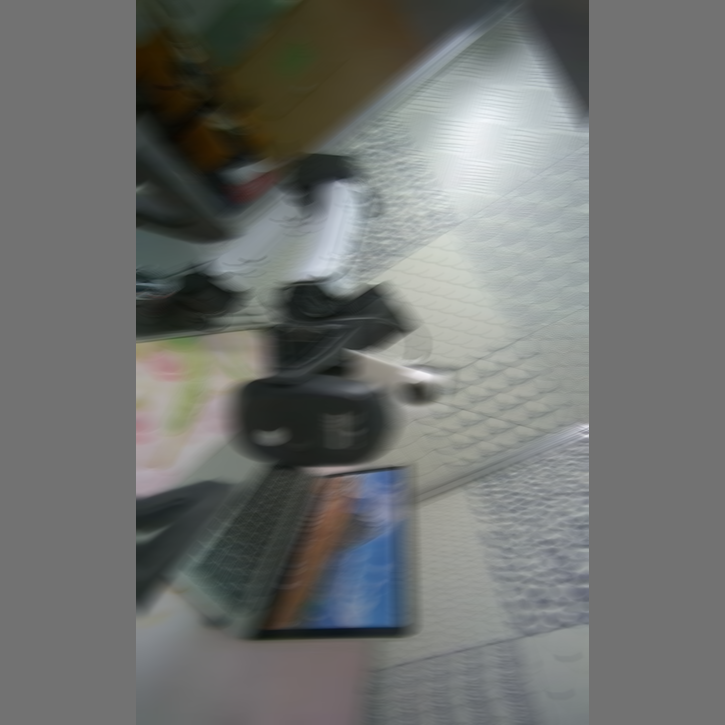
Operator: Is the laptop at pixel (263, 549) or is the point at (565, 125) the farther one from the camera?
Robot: The point at (565, 125)
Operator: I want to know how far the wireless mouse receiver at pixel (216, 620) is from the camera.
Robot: About 32 centimetres
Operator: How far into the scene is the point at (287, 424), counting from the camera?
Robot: About 15 centimetres
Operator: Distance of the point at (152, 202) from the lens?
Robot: About 8 centimetres
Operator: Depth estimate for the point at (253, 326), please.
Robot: About 77 centimetres
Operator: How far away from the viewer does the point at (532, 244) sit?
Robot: About 66 centimetres
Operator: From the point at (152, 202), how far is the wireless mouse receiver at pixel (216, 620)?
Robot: About 46 centimetres
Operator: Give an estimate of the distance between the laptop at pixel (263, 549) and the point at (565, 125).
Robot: About 107 centimetres
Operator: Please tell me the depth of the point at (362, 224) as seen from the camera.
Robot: About 72 centimetres
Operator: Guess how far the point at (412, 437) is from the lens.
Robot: About 83 centimetres
